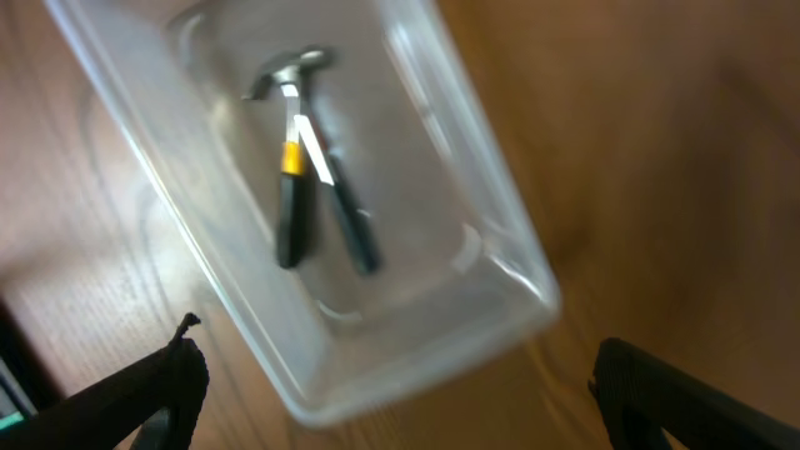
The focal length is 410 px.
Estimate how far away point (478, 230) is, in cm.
34.5
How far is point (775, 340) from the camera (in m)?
0.368
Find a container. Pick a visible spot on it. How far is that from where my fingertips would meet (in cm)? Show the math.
Where the fingertips would meet: at (395, 372), depth ≈ 9.5 cm
Container: at (356, 338), depth ≈ 35.5 cm
Ahead = object depth - fingertip depth = 35.5 - 9.5 = 26.0 cm
Right of the fingertips ≈ -3.4 cm
Down from the fingertips ≈ 6.6 cm
Total distance = √(ahead² + right² + down²) = √(26.0² + (-3.4)² + 6.6²) = 27.0 cm
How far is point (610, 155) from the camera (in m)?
0.339
